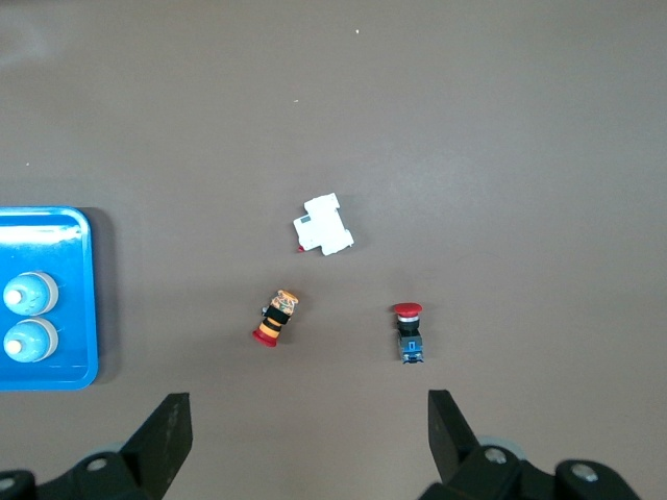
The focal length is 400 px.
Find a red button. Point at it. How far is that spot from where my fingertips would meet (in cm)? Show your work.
Where the fingertips would meet: at (309, 398), depth ≈ 16.4 cm
Red button: at (409, 309), depth ≈ 54.5 cm
Forward = object depth - fingertip depth = 54.5 - 16.4 = 38.1 cm
Right of the fingertips ≈ 11.0 cm
Down from the fingertips ≈ 1.9 cm
Straight-line distance = √(forward² + right² + down²) = √(38.1² + 11.0² + 1.9²) = 39.7 cm
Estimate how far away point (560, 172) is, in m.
0.561
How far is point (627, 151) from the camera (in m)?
0.555
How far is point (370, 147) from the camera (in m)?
0.568
